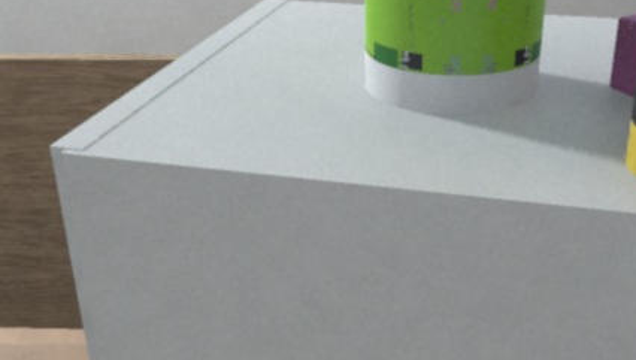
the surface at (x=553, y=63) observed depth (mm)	384
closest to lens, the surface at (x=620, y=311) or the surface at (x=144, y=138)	surface at (x=620, y=311)
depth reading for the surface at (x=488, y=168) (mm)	285
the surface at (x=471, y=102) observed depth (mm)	328
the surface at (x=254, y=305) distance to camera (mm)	308
